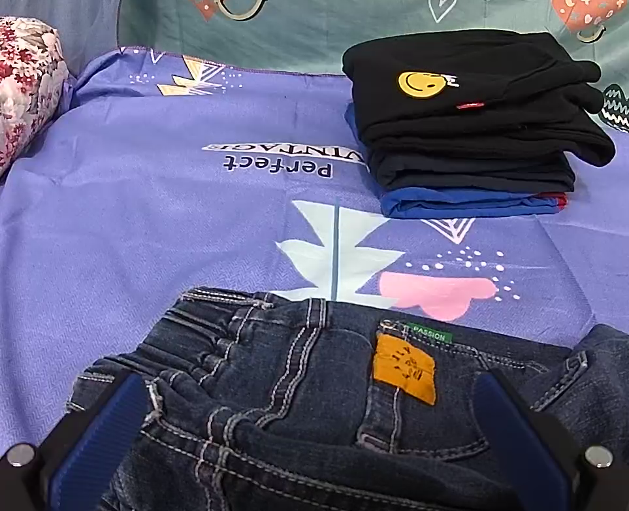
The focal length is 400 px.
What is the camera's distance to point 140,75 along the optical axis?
0.506m

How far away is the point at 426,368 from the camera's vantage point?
7.83 inches

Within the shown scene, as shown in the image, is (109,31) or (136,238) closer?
(136,238)

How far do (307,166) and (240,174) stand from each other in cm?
6.3

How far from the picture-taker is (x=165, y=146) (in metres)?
0.392

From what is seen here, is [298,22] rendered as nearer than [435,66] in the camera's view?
No

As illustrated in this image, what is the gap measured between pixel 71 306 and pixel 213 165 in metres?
0.186

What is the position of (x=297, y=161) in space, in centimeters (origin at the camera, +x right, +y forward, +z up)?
(-1.6, 37.5, 9.0)

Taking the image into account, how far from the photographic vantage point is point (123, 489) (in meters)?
0.125

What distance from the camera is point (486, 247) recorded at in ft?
1.051

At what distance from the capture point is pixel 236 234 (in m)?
0.308

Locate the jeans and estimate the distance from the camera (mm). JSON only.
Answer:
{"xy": [308, 494], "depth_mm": 117}

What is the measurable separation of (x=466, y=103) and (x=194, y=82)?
1.322ft

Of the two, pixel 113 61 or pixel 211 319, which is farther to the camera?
pixel 113 61

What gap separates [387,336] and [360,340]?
1.7 centimetres

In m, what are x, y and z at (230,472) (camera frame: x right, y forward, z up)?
(-0.029, 0.125, -0.077)

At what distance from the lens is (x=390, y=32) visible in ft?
1.702

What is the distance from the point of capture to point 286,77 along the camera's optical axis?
54.5 centimetres
